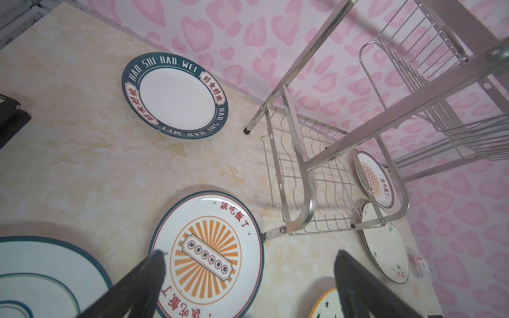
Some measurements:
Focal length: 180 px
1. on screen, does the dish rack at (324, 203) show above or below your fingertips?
above
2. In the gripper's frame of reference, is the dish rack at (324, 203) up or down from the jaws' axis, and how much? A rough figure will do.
down by 22 cm
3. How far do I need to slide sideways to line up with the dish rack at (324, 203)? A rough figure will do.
right by 21 cm
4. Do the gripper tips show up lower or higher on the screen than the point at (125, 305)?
higher
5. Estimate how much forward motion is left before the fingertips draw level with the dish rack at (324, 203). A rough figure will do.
31 cm
